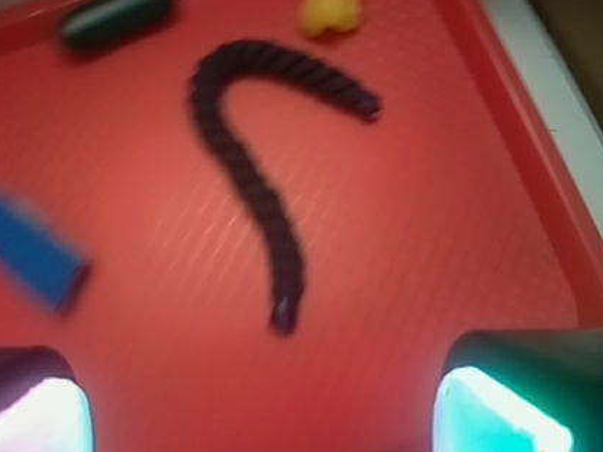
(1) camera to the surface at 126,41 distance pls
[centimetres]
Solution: I'd estimate 26.2 cm.
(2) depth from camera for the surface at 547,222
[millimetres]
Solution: The camera is 260 mm from the surface at 547,222.
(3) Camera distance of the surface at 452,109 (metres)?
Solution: Roughly 0.270 m from the viewpoint.
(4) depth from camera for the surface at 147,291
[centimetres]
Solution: 23.7 cm.
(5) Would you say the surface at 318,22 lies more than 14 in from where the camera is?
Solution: No.
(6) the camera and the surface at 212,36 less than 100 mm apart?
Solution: No.
